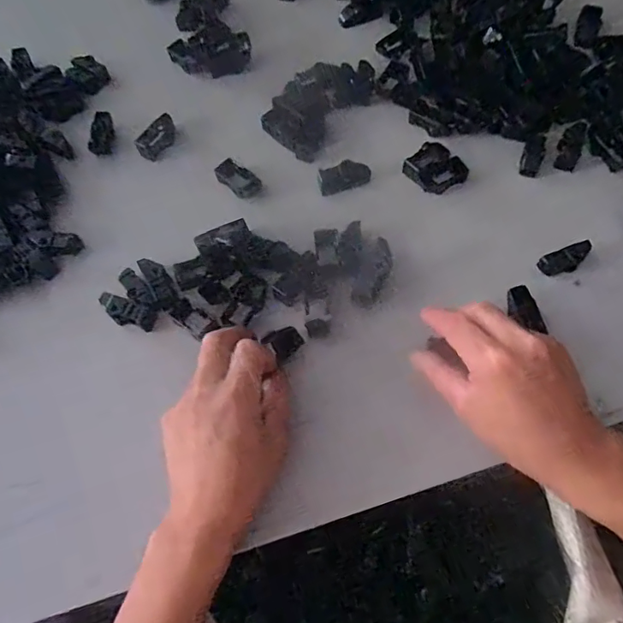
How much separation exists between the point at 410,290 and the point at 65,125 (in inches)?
15.63

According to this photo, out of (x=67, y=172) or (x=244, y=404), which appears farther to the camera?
(x=67, y=172)

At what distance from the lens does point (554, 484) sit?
32.8 cm

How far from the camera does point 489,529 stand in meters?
0.408

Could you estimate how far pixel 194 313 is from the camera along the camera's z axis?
428 mm

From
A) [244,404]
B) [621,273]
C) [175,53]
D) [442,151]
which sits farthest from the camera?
[175,53]

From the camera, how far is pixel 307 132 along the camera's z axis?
1.674 feet

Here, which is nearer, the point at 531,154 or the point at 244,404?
the point at 244,404

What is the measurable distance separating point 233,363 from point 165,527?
114mm

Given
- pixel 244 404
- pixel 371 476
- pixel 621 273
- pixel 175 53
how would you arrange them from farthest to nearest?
pixel 175 53, pixel 621 273, pixel 371 476, pixel 244 404

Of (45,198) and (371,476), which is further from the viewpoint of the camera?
(45,198)

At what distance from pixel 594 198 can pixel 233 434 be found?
0.397 m

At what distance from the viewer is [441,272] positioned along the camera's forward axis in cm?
43.4

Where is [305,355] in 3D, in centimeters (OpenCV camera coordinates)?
(-0.5, 3.6, 40.2)

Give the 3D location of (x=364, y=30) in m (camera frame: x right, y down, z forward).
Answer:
(0.062, -0.324, 0.573)

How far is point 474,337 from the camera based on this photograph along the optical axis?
33.8 centimetres

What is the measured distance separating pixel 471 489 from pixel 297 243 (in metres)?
0.259

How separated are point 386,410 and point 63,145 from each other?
416 millimetres

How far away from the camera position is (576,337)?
43.2 centimetres

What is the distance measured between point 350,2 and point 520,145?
0.274 metres

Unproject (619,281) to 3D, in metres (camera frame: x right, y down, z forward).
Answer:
(0.276, -0.026, 0.445)

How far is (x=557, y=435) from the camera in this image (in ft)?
1.054

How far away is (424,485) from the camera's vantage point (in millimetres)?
389
